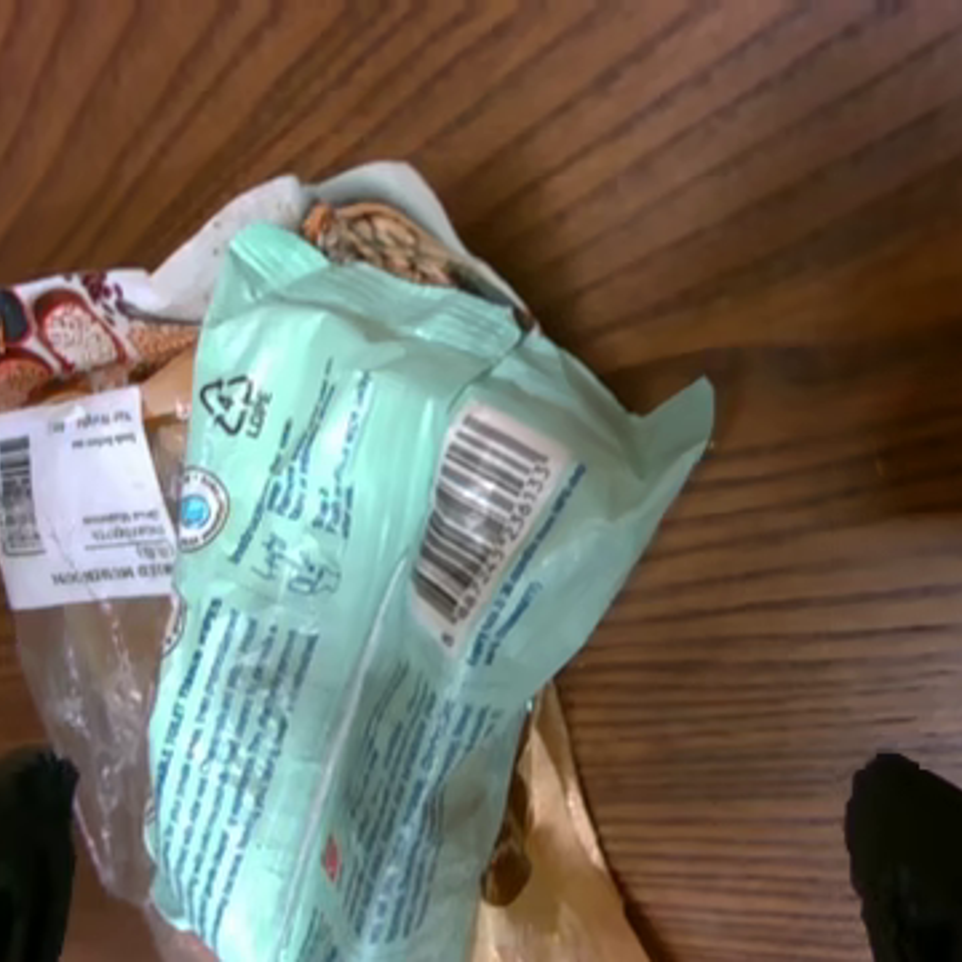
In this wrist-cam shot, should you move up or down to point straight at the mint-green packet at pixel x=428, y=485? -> up
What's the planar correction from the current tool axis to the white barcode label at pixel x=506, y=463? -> right by 0.3 cm / up by 2.8 cm
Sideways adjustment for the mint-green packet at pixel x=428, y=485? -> left by 0.7 cm
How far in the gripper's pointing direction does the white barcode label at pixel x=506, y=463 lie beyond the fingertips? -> 2.7 cm
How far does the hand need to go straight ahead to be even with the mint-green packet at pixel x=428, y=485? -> 3.2 cm
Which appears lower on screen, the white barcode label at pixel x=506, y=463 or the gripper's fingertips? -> the gripper's fingertips
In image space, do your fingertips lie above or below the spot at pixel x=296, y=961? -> above
